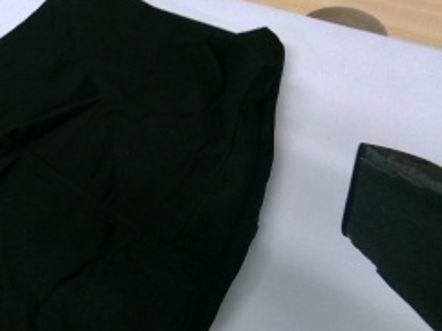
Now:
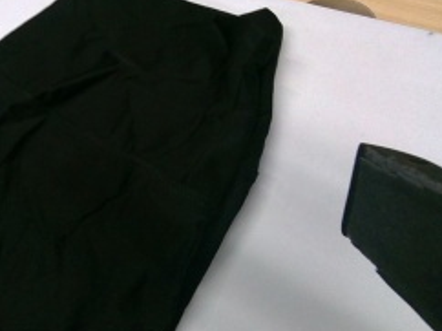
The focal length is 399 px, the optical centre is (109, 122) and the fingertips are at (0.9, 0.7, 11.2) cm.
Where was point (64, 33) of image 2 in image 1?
[40, 55]
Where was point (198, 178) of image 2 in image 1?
[190, 238]
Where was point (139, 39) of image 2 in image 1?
[123, 62]
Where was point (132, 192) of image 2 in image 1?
[115, 253]
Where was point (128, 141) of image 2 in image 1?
[111, 189]
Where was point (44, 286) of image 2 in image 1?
out of view
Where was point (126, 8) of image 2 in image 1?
[109, 25]
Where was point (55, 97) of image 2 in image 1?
[28, 135]
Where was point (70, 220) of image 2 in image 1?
[44, 285]
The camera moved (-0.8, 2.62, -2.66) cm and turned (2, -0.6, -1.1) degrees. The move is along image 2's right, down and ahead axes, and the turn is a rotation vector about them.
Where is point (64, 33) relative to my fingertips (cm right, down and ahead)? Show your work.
Match in image 1: (40, 55)
Lens distortion: small
With the camera's turn undone = (40, 55) rotated by (-2, 0.6, 1.1) degrees = (46, 68)
Disparity in y = 68 - 33 = 35 px
Pixels from centre = 68 - 122 = -54 px
Depth = (focal length * move down - pixels from centre * move ahead) / disparity = (399 * 2.62 - (-54) * (-2.66)) / 35 = (1045.38 - 143.64) / 35 = 901.74 / 35 = 25.8 cm
Right of the camera = (x - centre x) * depth / focal length = (64 - 109) * 25.8 / 399 = -2.9 cm
Down from the camera = (y - centre y) * depth / focal length = (33 - 122) * 25.8 / 399 = -5.8 cm
Offset = (right, down, depth) - fingertips = (-2.9, -5.8, 25.8) - (0.9, 0.7, 11.2) = (-3.8, -6.5, 14.6) cm
Between the fingers? no
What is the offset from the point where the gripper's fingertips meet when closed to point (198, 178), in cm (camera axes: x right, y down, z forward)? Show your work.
Match in image 1: (190, 238)
Lens distortion: small
With the camera's turn undone = (190, 238) rotated by (-2, 0.6, 1.1) degrees = (193, 255)
Disparity in y = 255 - 178 = 77 px
Pixels from centre = 255 - 122 = 133 px
Depth = (focal length * move down - pixels from centre * move ahead) / disparity = (399 * 2.62 - 133 * (-2.66)) / 77 = (1045.38 - (-353.78)) / 77 = 1399.16 / 77 = 18.2 cm
Right of the camera = (x - centre x) * depth / focal length = (198 - 109) * 18.2 / 399 = 4.1 cm
Down from the camera = (y - centre y) * depth / focal length = (178 - 122) * 18.2 / 399 = 2.6 cm
Offset = (right, down, depth) - fingertips = (4.1, 2.6, 18.2) - (0.9, 0.7, 11.2) = (3.2, 1.9, 7.0) cm
Between the fingers? no
